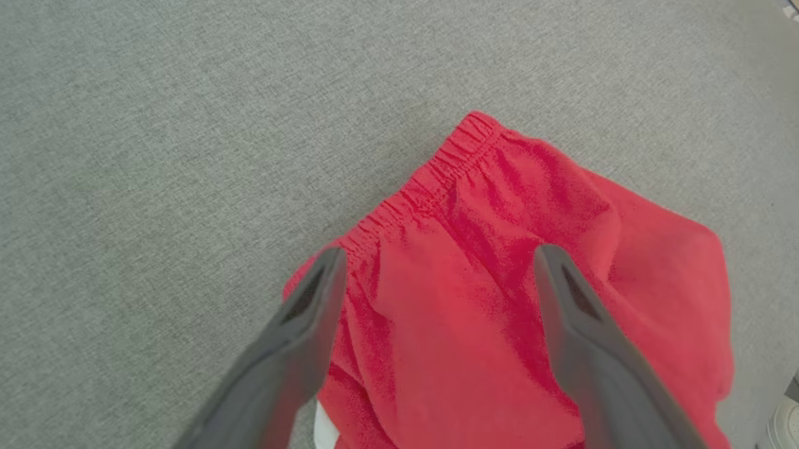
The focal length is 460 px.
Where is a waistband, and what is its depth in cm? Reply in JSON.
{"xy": [475, 134], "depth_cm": 19.0}
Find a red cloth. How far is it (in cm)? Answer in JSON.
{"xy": [454, 415], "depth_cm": 15.4}
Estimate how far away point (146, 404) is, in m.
0.171
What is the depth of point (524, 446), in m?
0.148
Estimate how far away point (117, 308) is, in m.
0.177
